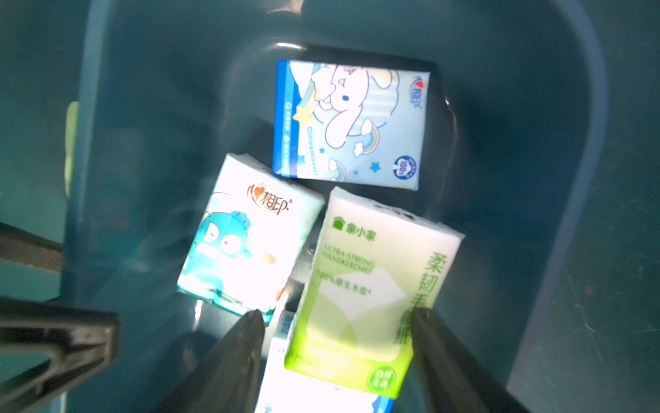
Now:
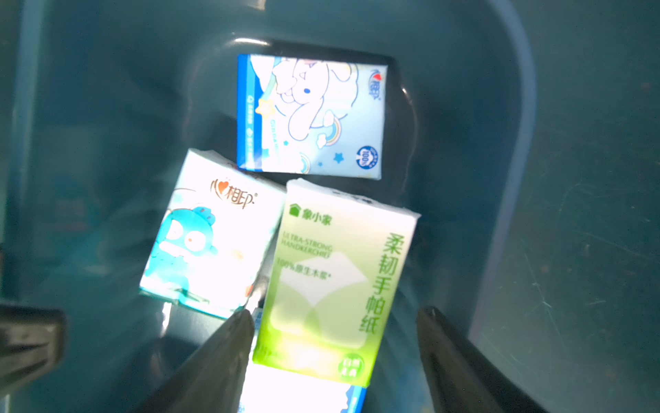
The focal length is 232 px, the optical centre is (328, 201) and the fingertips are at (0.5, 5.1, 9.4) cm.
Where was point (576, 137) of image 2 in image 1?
[633, 149]
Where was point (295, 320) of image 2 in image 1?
[331, 332]
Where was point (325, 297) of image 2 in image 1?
[363, 312]
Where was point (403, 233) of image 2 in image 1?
[446, 253]
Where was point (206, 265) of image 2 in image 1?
[240, 268]
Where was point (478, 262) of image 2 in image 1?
[527, 285]
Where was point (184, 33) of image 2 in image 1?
[224, 38]
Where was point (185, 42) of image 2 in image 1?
[225, 47]
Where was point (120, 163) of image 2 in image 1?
[164, 166]
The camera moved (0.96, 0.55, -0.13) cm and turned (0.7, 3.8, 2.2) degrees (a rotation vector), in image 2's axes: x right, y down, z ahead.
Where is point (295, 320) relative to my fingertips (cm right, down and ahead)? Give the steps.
In image 1: (331, 332)
Lens distortion: small
With the camera's turn undone = (331, 332) rotated by (-0.7, -3.8, -2.2) degrees = (321, 336)
Disparity in x = 321 − 295 = 26 px
Pixels from centre = 321 − 328 = -7 px
Depth = (focal length × move right − pixels from centre × move ahead) / disparity = (232 × 0.96 − (-7) × (-0.13)) / 26 = (222.72 − 0.91) / 26 = 221.81 / 26 = 8.5 cm
Right of the camera ≈ -1.2 cm
Down from the camera ≈ 4.1 cm
From the fingertips = (right, down, depth) − fingertips = (-1.2, 4.1, 8.5) − (0.5, 5.1, 9.4) = (-1.7, -1.0, -0.9) cm
Between the fingers? maybe
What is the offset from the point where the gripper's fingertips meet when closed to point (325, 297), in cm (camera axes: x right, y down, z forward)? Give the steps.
In image 1: (363, 312)
Lens distortion: small
With the camera's turn undone = (363, 312) rotated by (-0.7, -3.8, -2.2) degrees = (352, 313)
Disparity in x = 352 − 325 = 27 px
Pixels from centre = 352 − 328 = 24 px
Depth = (focal length × move right − pixels from centre × move ahead) / disparity = (232 × 0.96 − 24 × (-0.13)) / 27 = (222.72 − (-3.12)) / 27 = 225.84 / 27 = 8.4 cm
Right of the camera ≈ -0.1 cm
Down from the camera ≈ 3.3 cm
From the fingertips = (right, down, depth) − fingertips = (-0.1, 3.3, 8.4) − (0.5, 5.1, 9.4) = (-0.6, -1.8, -1.0) cm
Between the fingers? no
